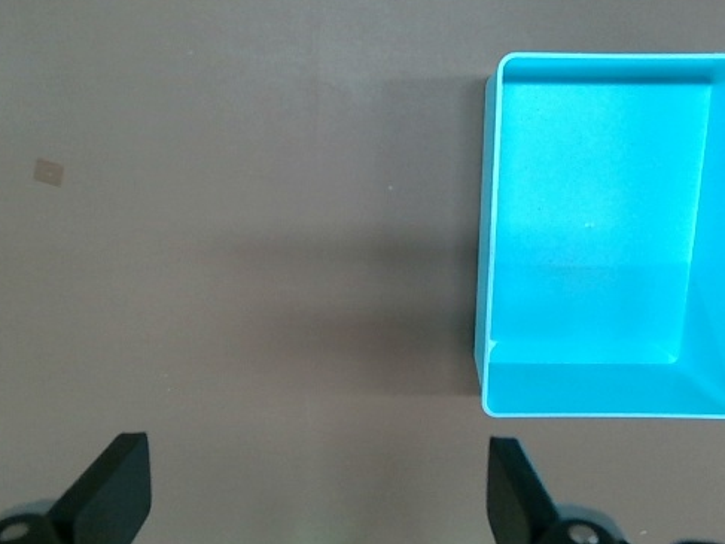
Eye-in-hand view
Query: Find the bin and give the pixel.
Result: (642, 58)
